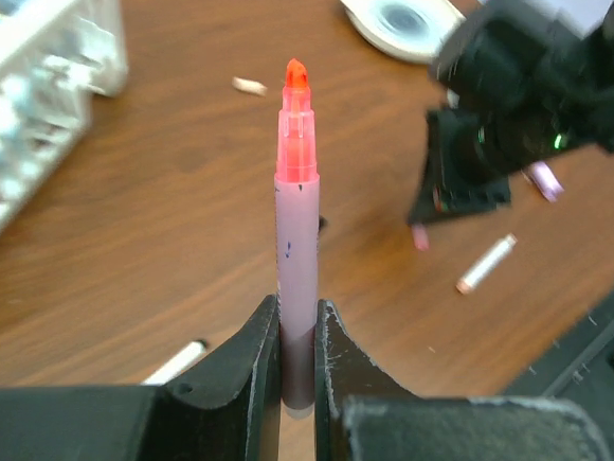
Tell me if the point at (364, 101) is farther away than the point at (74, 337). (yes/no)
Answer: Yes
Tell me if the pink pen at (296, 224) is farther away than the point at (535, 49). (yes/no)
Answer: No
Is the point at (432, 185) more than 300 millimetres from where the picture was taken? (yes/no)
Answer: Yes
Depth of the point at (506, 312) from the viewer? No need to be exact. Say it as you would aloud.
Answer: Four hundred thirty-eight millimetres
